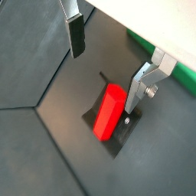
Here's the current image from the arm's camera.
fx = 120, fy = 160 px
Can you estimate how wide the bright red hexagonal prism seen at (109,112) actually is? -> I'd estimate 4.9 cm.
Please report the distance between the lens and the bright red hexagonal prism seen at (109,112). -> 25.8 cm.
